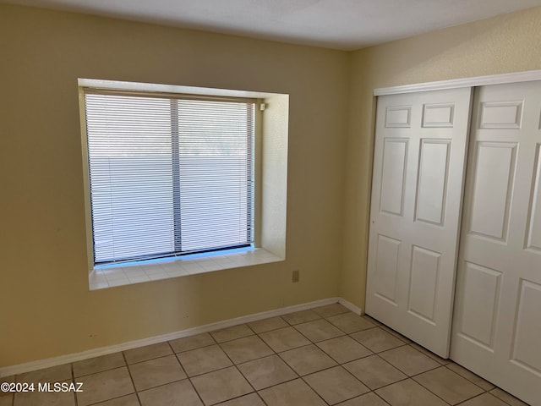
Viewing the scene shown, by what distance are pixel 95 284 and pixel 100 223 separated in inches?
21.0

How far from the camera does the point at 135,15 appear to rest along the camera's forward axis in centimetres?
258

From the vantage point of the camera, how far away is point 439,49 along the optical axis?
279 cm

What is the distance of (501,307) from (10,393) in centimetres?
316

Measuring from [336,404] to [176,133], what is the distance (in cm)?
243

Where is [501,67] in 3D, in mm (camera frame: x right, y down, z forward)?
(1422, -835, 2420)

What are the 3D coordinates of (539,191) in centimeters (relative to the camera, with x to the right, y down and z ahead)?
(158, -7, 231)

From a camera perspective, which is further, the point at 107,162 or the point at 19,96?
the point at 107,162

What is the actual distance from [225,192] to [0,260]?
1.82 meters

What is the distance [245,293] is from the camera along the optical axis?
3.44m

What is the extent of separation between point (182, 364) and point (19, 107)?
2.03 meters

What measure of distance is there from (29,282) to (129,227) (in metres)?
0.88

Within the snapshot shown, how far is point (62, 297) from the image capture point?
8.98ft

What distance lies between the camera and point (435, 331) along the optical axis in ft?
9.80

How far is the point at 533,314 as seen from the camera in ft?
7.79

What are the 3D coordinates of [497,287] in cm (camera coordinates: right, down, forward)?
(148, 55, 257)

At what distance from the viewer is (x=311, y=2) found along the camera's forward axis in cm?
227

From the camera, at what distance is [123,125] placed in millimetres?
3191

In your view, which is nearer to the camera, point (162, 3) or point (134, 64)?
point (162, 3)

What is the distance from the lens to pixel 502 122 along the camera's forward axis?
247 centimetres
